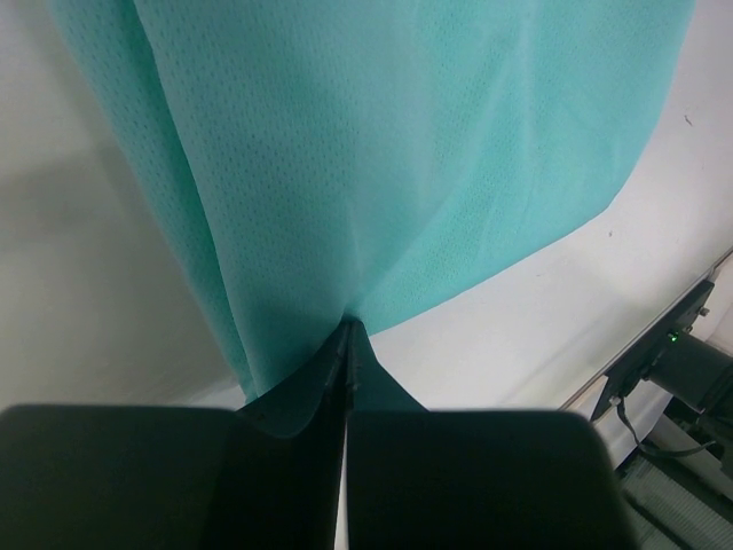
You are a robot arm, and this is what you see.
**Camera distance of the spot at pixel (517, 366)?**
around 0.274m

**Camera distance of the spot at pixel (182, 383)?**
around 0.123m

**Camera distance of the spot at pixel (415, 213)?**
around 0.132m

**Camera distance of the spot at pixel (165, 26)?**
around 0.075m

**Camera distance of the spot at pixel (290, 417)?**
around 0.073m

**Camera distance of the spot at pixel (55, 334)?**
around 0.095m

